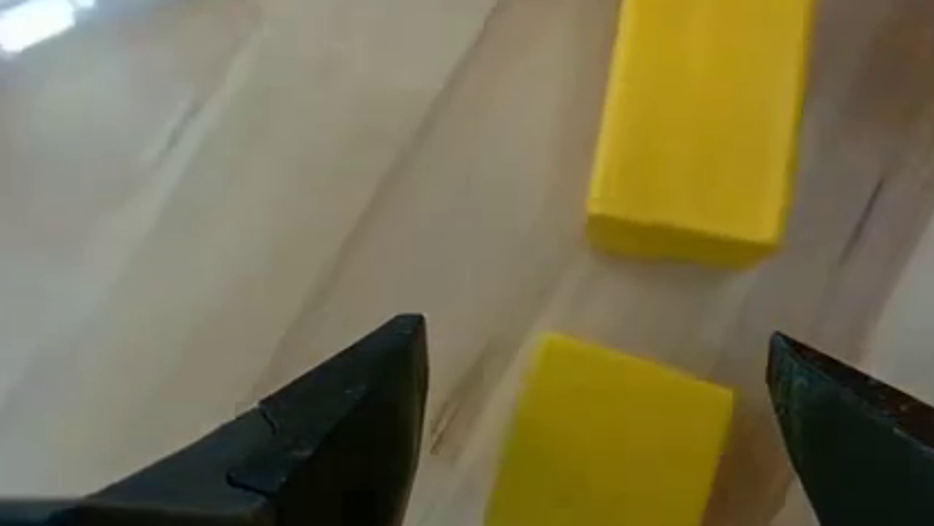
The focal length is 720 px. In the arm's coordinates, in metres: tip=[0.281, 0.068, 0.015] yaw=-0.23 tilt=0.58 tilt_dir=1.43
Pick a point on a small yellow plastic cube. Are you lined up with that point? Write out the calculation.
Small yellow plastic cube: pixel (608, 462)
Spot straight below the gripper: (592, 347)
Offset right in the image ≈ 0.002 m
Offset up in the image ≈ -0.017 m
Image right, in the arm's axes = (cos(yaw), sin(yaw)) = (cos(-0.23), sin(-0.23)) = (0.974, -0.228)
Image up, in the arm's axes = (-sin(yaw), cos(yaw)) = (0.228, 0.974)
Move = offset right × image right + offset up × image up = 0.002 × (0.974, -0.228) + (-0.017) × (0.228, 0.974) = (-0.002, -0.017) m
Goal = tip + move = (0.281, 0.068) + (-0.002, -0.017) = (0.279, 0.051) m
Distance to move = √((-0.002)² + (-0.017)²) = 0.017 m
Lined up (within 0.02 m)? 0.017 < 0.02, so yes
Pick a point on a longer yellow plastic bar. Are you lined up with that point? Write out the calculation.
Longer yellow plastic bar: pixel (708, 56)
Spot straight below the gripper: (592, 347)
Offset right in the image ≈ 0.019 m
Offset up in the image ≈ 0.045 m
Image right, in the arm's axes = (cos(yaw), sin(yaw)) = (cos(-0.23), sin(-0.23)) = (0.974, -0.228)
Image up, in the arm's axes = (-sin(yaw), cos(yaw)) = (0.228, 0.974)
Move = offset right × image right + offset up × image up = 0.019 × (0.974, -0.228) + 0.045 × (0.228, 0.974) = (0.029, 0.039) m
Goal = tip + move = (0.281, 0.068) + (0.029, 0.039) = (0.310, 0.107) m
Distance to move = √(0.029² + 0.039²) = 0.049 m
Lined up (within 0.02 m)? 0.049 ≥ 0.02, so no
